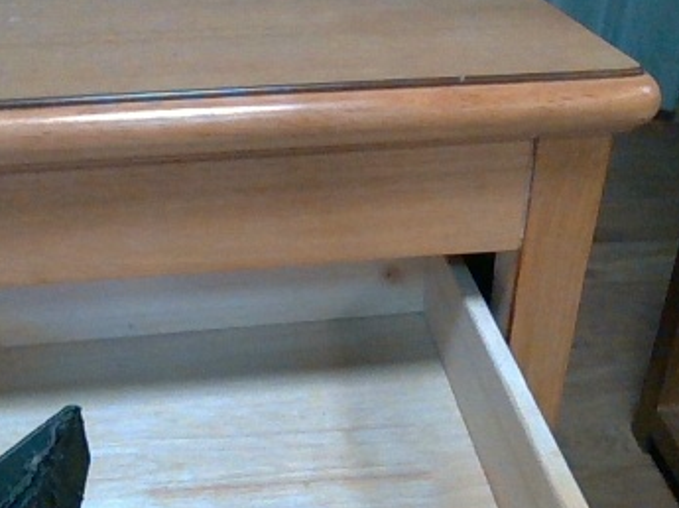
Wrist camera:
- How far from the camera would you say the surface at (315,97) is? A rough figure will do.
- ~33 cm
- Quick check: how far is the drawer at (487,420) from the surface at (315,97)? A rough figure will do.
- ~18 cm
- Estimate the distance between the camera and the surface at (0,81). A rough figure will do.
- ~34 cm
